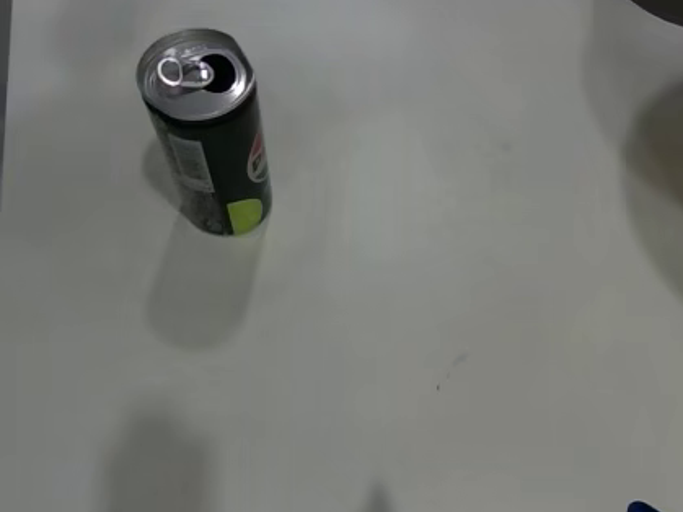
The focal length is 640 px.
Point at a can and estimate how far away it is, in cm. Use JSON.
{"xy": [202, 101], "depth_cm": 27.9}
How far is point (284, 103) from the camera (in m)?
0.405
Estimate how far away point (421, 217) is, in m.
0.386
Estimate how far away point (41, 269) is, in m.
0.350
